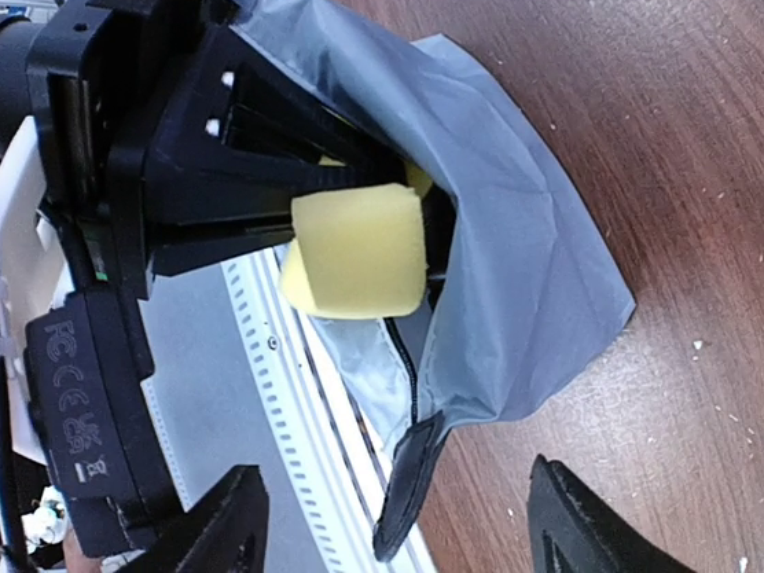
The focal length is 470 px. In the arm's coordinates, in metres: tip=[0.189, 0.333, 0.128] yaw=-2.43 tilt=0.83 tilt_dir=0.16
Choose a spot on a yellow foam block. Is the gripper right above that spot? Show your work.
Yellow foam block: at (356, 260)
Where the gripper would land: (431, 469)
Error right in the picture ~ -0.023 m
Error up in the picture ~ 0.049 m
Picture right, in the arm's axes = (cos(yaw), sin(yaw)) = (cos(-2.43), sin(-2.43)) = (-0.757, -0.653)
Picture up, in the arm's axes = (-sin(yaw), cos(yaw)) = (0.653, -0.757)
Move = error right * picture right + error up * picture up = -0.023 * (-0.757, -0.653) + 0.049 * (0.653, -0.757) = (0.049, -0.022) m
New position = tip + move = (0.189, 0.333) + (0.049, -0.022) = (0.238, 0.311) m
Length of the move = sqrt(0.049**2 + (-0.022)**2) = 0.054 m
Lined up (within 0.02 m)? 0.054 >= 0.02, so no
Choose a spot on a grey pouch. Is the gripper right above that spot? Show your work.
Grey pouch: at (496, 366)
Where the gripper would land: (431, 469)
Error right in the picture ~ 0.008 m
Error up in the picture ~ 0.025 m
Picture right, in the arm's axes = (cos(yaw), sin(yaw)) = (cos(-2.43), sin(-2.43)) = (-0.757, -0.653)
Picture up, in the arm's axes = (-sin(yaw), cos(yaw)) = (0.653, -0.757)
Move = error right * picture right + error up * picture up = 0.008 * (-0.757, -0.653) + 0.025 * (0.653, -0.757) = (0.010, -0.024) m
New position = tip + move = (0.189, 0.333) + (0.010, -0.024) = (0.199, 0.309) m
Length of the move = sqrt(0.010**2 + (-0.024)**2) = 0.026 m
Lined up (within 0.02 m)? 0.026 >= 0.02, so no
